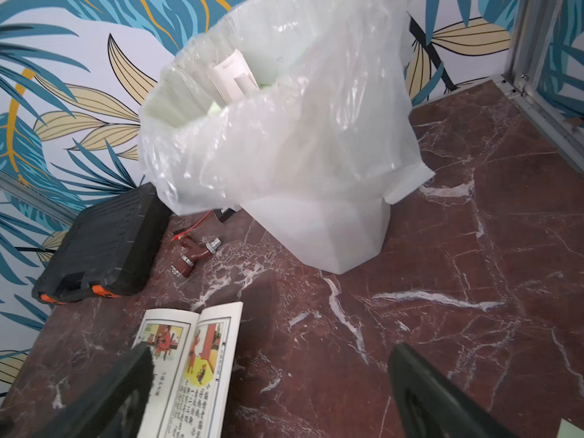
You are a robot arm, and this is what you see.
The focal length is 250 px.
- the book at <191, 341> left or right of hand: left
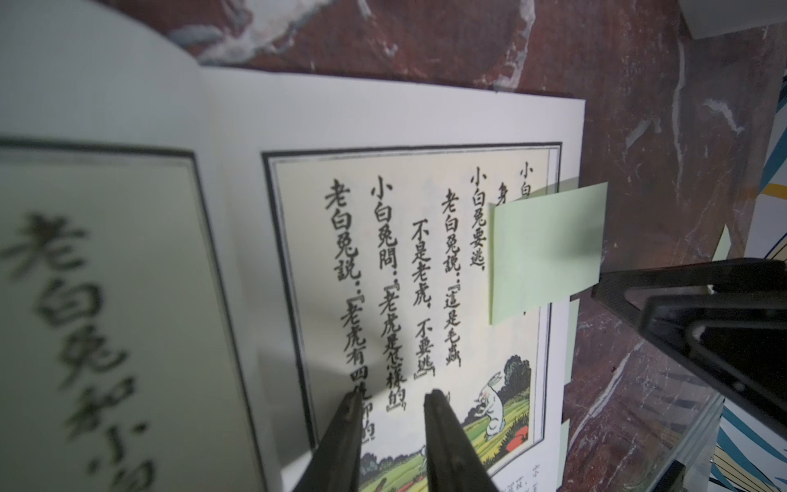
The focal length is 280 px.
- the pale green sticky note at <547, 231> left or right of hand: right
